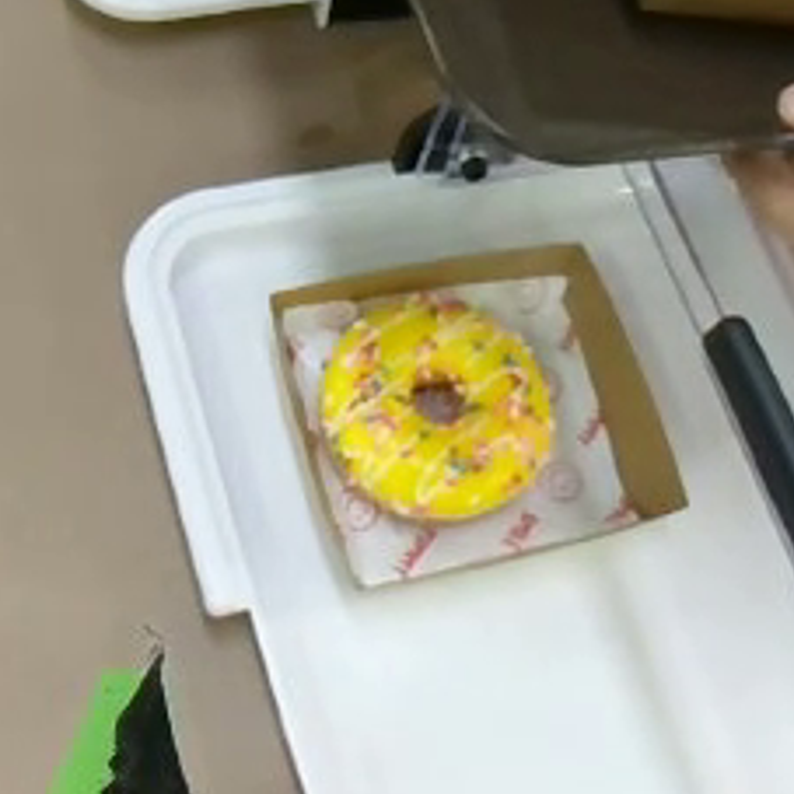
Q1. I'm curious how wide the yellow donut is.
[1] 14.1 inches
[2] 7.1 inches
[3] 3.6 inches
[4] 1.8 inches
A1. 3

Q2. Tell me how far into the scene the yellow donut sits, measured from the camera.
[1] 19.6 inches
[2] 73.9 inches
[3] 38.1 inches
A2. 1

